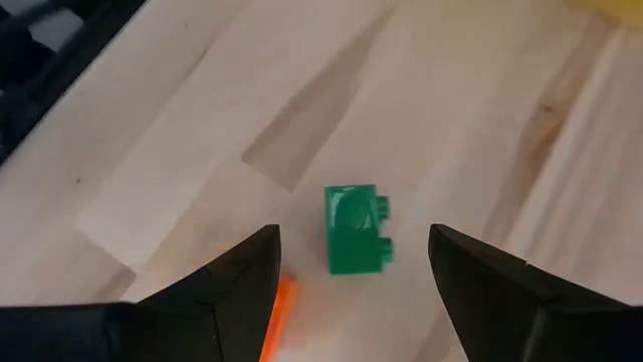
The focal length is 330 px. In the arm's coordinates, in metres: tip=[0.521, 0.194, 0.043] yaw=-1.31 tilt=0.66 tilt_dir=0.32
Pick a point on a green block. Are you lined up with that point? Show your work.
Green block: pixel (358, 230)
Where the gripper would land, going straight down: (358, 242)
Offset right in the picture: about 0.000 m
Offset up in the picture: about 0.004 m
Picture right, in the arm's axes = (cos(yaw), sin(yaw)) = (cos(-1.31), sin(-1.31)) = (0.258, -0.966)
Picture up, in the arm's axes = (-sin(yaw), cos(yaw)) = (0.966, 0.258)
Move = offset right * picture right + offset up * picture up = 0.000 * (0.258, -0.966) + 0.004 * (0.966, 0.258) = (0.004, 0.001) m
Target = tip + move = (0.521, 0.194) + (0.004, 0.001) = (0.525, 0.195) m
Length of the move = sqrt(0.004^2 + 0.001^2) = 0.004 m
Lined up (within 0.02 m)? 0.004 < 0.02, so yes
